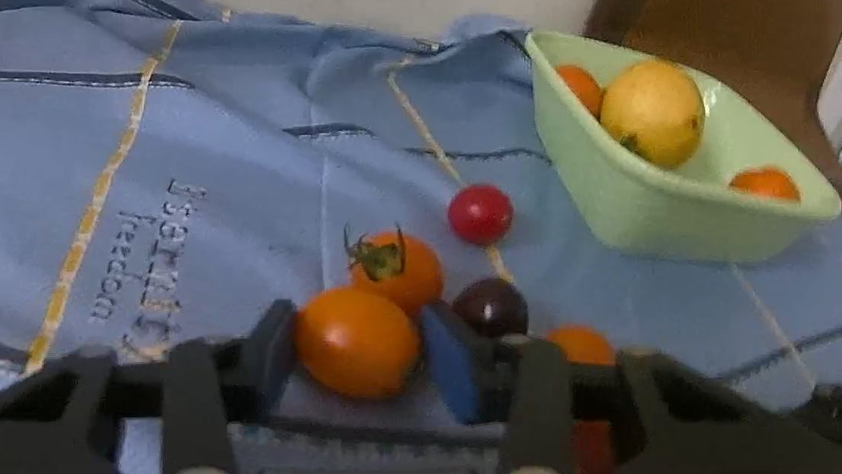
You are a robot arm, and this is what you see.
teleop here, will the orange tomato @ (355, 341) fit between the pads at 6.1 cm open? Answer yes or no.
=> Yes.
Before I pick it up, is the red tomato @ (481, 211) wider than 5 cm? Answer yes or no.
=> No.
Give the depth of the red tomato @ (481, 211) relative to the camera. Measure in cm. Digits only.
=> 21.9
